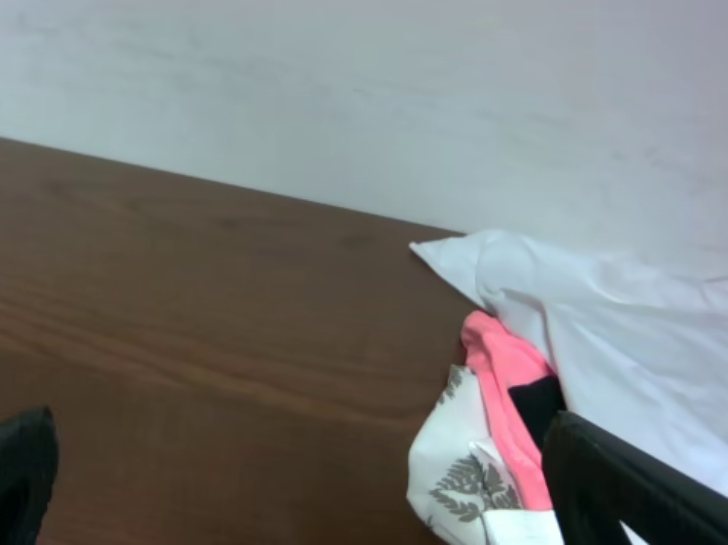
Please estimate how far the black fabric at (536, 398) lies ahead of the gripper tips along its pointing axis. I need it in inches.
~7.3 in
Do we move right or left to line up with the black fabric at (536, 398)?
Right
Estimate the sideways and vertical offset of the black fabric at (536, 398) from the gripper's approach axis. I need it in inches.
6.0 in to the right, then 5.5 in down
